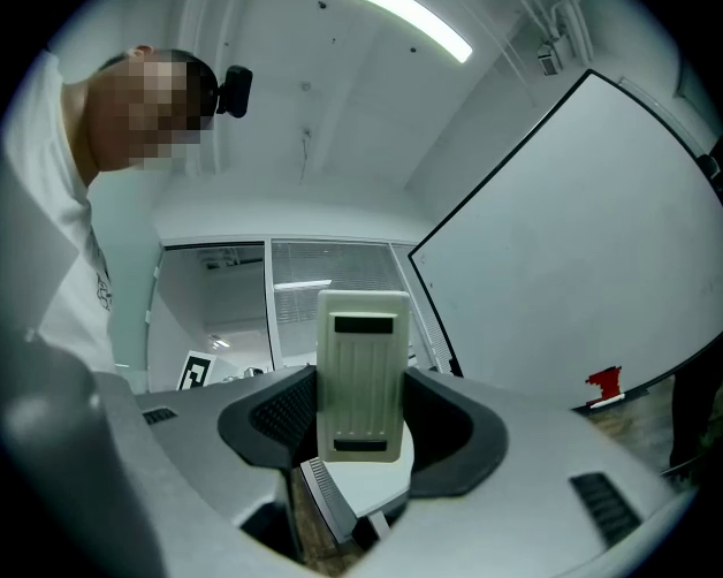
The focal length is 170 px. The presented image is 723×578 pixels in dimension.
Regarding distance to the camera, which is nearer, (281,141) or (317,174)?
(281,141)

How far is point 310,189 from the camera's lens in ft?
6.16

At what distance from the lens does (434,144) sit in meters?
2.18

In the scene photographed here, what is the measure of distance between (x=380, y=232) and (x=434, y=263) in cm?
133.7

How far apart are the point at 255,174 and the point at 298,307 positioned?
1743 millimetres

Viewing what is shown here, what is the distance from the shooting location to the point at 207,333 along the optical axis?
2.29m

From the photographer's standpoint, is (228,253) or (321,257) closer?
(321,257)

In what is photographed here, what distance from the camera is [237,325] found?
258.2cm

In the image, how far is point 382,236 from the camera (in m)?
1.96

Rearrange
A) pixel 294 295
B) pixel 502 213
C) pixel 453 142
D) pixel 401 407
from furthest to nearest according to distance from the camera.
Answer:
pixel 453 142 → pixel 294 295 → pixel 502 213 → pixel 401 407

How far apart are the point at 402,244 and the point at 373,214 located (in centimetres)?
53.5

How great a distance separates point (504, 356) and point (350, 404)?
28.19 inches

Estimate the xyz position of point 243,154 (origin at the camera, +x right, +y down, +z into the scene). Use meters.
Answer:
(-1.425, -1.598, 1.536)

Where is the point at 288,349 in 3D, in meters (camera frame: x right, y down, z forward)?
(-0.481, 0.400, 1.074)

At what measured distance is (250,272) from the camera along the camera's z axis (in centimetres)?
303.6

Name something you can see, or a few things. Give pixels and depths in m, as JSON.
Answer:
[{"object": "pale eraser", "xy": [363, 362], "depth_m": 0.091}]

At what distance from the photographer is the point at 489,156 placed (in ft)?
5.39

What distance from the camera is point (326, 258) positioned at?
1534 mm
